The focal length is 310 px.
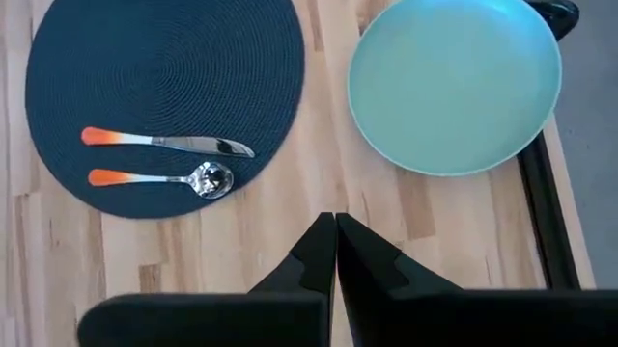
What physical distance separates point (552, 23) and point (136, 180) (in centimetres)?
49.1

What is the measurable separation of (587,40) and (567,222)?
1.13 m

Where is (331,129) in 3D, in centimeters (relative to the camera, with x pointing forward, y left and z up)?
(35.9, -2.9, 5.0)

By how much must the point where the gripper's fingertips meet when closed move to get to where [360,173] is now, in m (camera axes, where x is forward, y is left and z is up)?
(0.241, -0.050, 0.018)

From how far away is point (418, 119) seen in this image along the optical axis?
1.093 ft

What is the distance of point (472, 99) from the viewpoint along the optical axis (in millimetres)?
324

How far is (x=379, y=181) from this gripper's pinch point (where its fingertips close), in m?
0.25

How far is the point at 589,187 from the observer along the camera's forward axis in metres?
1.02

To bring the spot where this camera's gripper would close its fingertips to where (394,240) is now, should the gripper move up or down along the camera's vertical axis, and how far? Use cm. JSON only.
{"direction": "down", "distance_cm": 5.3}

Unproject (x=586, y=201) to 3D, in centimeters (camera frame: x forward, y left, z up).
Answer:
(101.6, -91.7, -9.3)

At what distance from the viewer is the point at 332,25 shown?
0.37 m

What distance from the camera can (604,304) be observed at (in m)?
0.04

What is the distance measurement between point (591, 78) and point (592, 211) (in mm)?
445

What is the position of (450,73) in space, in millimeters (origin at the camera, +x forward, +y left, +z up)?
(331, -153, 106)

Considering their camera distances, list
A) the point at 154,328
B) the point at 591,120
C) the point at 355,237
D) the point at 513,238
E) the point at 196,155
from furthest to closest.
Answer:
the point at 591,120 → the point at 196,155 → the point at 513,238 → the point at 355,237 → the point at 154,328

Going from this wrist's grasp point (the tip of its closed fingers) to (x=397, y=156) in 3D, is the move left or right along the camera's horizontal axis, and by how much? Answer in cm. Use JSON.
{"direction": "right", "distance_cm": 8.5}

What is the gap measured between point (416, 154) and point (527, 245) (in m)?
0.14

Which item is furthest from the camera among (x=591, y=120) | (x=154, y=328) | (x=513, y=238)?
(x=591, y=120)

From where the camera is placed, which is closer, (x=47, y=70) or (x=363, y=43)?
(x=363, y=43)

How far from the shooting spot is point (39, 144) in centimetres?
41.1

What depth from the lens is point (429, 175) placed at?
0.31 metres

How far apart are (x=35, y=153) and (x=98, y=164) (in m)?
0.10

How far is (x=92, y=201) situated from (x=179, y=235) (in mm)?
126

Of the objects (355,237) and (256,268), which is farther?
(256,268)

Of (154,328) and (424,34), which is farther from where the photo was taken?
(424,34)

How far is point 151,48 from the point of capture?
1.307 feet

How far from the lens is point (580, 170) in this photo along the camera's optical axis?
102.6 centimetres
